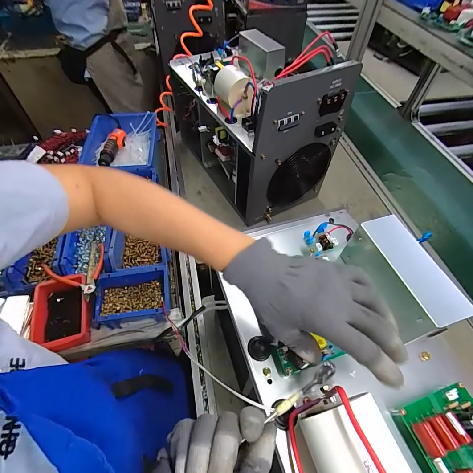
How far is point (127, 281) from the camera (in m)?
0.54
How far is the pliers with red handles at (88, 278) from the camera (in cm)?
60.1
